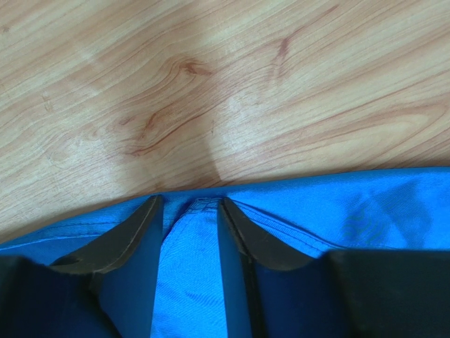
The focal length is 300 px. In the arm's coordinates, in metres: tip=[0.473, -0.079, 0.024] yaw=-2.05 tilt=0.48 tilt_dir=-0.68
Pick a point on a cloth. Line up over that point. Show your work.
Cloth: pixel (421, 208)
Where the gripper would land: (188, 200)
Error right in the picture ≈ 0.126 m
Error up in the picture ≈ -0.011 m
Picture right, in the arm's axes = (cos(yaw), sin(yaw)) = (cos(-2.05), sin(-2.05)) = (-0.461, -0.887)
Picture up, in the arm's axes = (-sin(yaw), cos(yaw)) = (0.887, -0.461)
Move = error right × picture right + error up × picture up = 0.126 × (-0.461, -0.887) + (-0.011) × (0.887, -0.461) = (-0.068, -0.107) m
Goal = tip + move = (0.473, -0.079) + (-0.068, -0.107) = (0.405, -0.186) m
Distance to move = √((-0.068)² + (-0.107)²) = 0.127 m
Lined up to begin with (within 0.02 m)? 0.127 ≥ 0.02, so no
